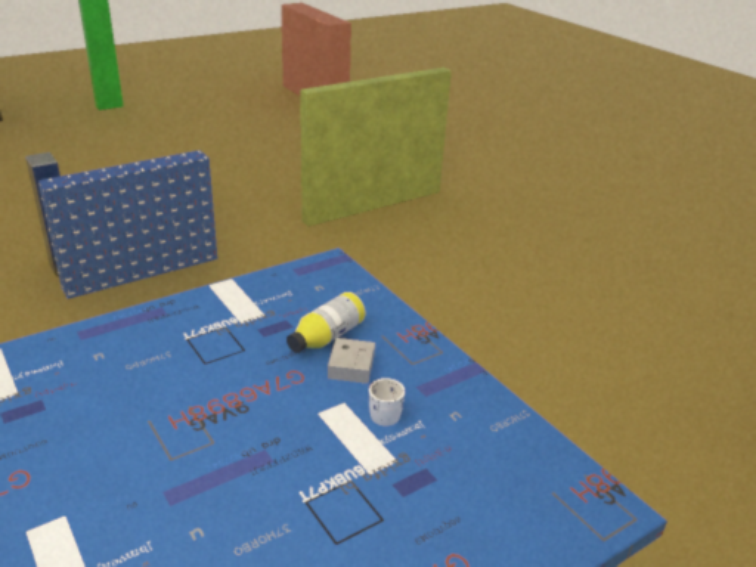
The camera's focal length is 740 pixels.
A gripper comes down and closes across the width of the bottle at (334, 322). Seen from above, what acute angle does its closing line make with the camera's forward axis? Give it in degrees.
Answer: 50
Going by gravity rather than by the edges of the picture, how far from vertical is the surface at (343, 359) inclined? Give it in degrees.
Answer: 88
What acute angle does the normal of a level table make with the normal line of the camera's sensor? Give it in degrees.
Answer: 58
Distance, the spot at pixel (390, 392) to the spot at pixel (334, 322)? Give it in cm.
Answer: 15.9
